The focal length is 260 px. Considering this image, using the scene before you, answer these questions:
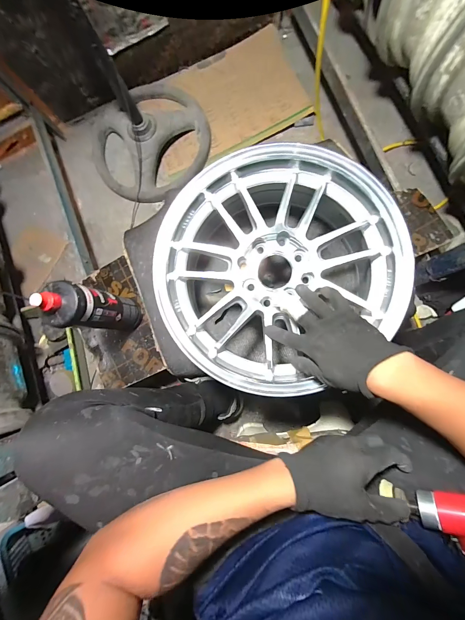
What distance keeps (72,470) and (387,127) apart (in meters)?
1.151

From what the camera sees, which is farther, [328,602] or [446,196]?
[446,196]

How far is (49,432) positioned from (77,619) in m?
0.178

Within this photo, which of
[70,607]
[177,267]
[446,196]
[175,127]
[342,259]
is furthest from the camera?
[175,127]

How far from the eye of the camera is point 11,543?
0.526 m

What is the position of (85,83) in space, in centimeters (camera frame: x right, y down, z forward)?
(-49.1, -75.3, 86.3)

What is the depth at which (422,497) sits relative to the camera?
0.309 meters

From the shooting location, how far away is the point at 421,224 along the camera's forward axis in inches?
23.20

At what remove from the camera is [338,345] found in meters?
0.325

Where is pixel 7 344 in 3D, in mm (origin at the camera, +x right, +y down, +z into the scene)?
(-561, 86, 646)

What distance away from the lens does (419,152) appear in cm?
79.2

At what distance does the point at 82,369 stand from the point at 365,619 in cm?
82.0

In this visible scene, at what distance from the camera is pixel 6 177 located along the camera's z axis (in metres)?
0.965

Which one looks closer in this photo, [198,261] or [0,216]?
[198,261]

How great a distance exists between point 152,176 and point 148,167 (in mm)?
30

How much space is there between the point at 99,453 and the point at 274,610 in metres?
0.255

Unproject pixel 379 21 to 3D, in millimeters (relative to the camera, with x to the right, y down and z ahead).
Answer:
(315, -621, 558)

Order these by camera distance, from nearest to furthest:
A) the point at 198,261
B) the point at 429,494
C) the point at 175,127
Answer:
the point at 429,494
the point at 198,261
the point at 175,127

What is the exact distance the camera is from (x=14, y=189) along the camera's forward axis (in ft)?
3.132

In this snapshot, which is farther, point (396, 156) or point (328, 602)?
point (396, 156)

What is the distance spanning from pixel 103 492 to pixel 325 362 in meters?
0.321

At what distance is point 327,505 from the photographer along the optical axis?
29.8 cm

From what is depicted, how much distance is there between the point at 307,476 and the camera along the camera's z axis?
309 millimetres
